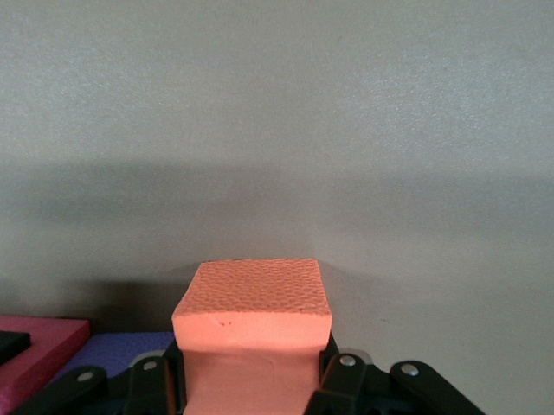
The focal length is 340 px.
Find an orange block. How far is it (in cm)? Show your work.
Location: (253, 317)
Opposite edges: (176, 337), (328, 337)
Size in the image = 328 - 176 = 152 px
Actual size ≈ 5.7 cm
Depth = focal length × actual size / size in the image = 340 × 5.7 / 152 = 12.8 cm
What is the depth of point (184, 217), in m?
0.17
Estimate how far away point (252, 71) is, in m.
0.16
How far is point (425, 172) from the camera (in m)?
0.17
